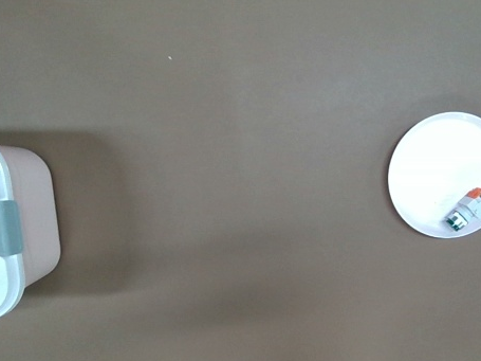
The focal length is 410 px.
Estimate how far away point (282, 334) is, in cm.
66.8
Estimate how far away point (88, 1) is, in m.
0.572
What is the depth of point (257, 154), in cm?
61.2
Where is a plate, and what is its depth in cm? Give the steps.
Pixel: (452, 155)
Opposite edges: (450, 112), (450, 237)
Size in the image = 237 − 112 = 125 px
Real size ≈ 18.4 cm
Depth = focal length × real size / size in the image = 410 × 18.4 / 125 = 60.4 cm
